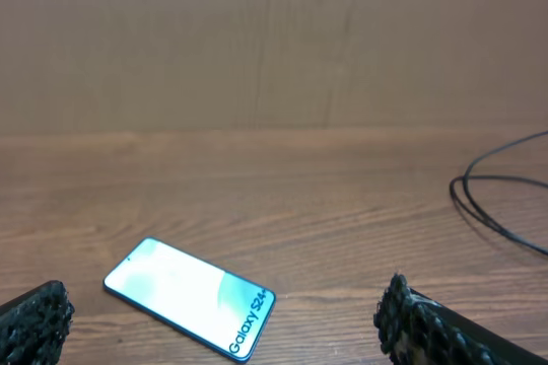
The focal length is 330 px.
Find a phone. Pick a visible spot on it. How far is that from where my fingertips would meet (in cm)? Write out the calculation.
Where the fingertips would meet: pixel (226, 299), depth ≈ 9.5 cm
Phone: pixel (210, 303), depth ≈ 30.5 cm
Forward = object depth - fingertip depth = 30.5 - 9.5 = 21.0 cm
Right of the fingertips ≈ -1.7 cm
Down from the fingertips ≈ 7.8 cm
Total distance = sqrt(forward^2 + right^2 + down^2) = sqrt(21.0^2 + (-1.7)^2 + 7.8^2) = 22.5 cm
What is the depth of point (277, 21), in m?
0.549
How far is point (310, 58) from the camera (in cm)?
58.9
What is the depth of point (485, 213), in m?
0.443
